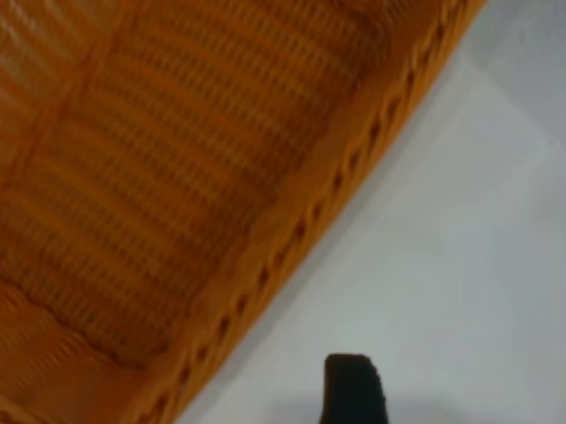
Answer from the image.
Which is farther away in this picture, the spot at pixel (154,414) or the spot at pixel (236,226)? the spot at pixel (236,226)
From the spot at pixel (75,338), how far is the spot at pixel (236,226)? 10.8 centimeters
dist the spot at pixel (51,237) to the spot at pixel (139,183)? 6.1 centimeters
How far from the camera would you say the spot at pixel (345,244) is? 41.4 centimeters
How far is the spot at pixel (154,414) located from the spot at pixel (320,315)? 13.7 centimeters
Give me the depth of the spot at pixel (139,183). 42.3 centimeters
